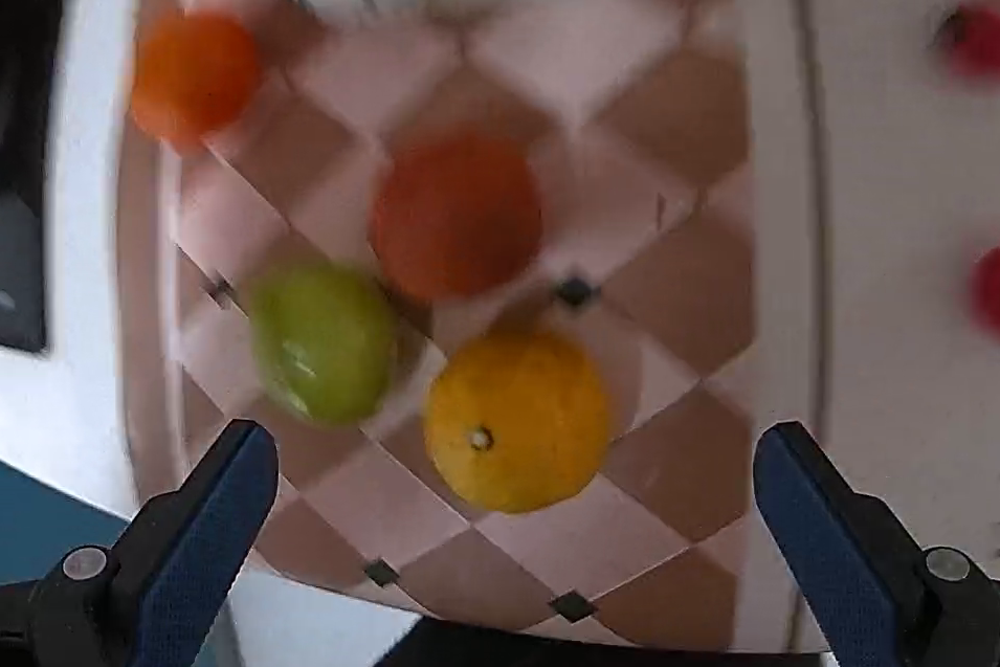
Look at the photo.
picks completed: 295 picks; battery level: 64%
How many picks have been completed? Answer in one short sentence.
295 picks have been completed.

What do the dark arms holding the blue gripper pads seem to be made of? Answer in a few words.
Hard black plastic

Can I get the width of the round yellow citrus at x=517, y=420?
5.7 centimetres

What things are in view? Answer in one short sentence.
There are orange, reddish, green and yellow round fruit-like items on a diamond-patterned surface, some red objects at the right edge, and two gripper fingers.

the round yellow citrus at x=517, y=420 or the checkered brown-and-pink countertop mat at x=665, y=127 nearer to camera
the round yellow citrus

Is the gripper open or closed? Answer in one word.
Open

